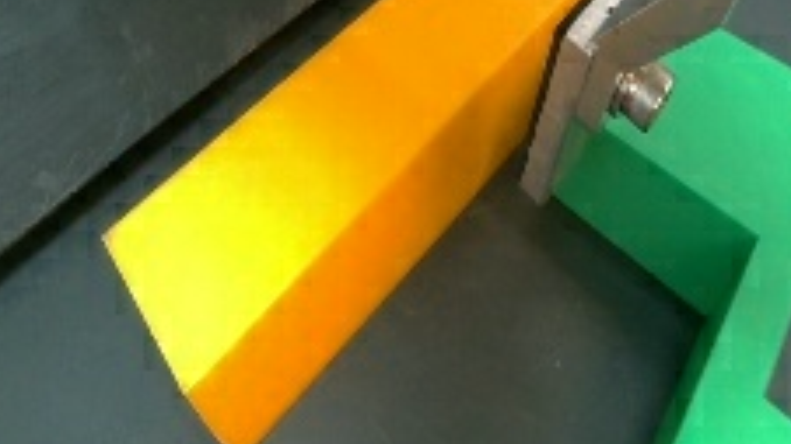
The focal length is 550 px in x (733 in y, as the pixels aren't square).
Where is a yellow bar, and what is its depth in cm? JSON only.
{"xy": [260, 260], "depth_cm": 11.4}
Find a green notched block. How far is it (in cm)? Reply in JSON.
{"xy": [729, 197], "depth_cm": 12.4}
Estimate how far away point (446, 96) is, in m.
0.134
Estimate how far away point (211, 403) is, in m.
0.108
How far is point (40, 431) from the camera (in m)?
0.135
